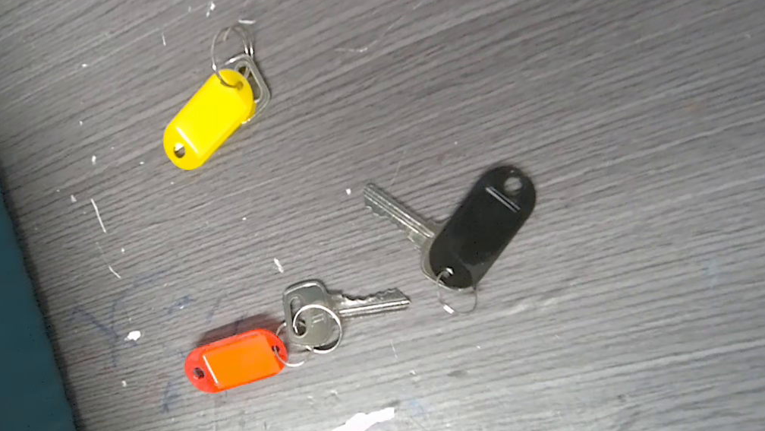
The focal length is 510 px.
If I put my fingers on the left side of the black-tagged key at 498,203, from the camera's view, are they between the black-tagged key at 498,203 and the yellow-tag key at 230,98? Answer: yes
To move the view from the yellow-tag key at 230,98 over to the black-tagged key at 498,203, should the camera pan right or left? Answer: right
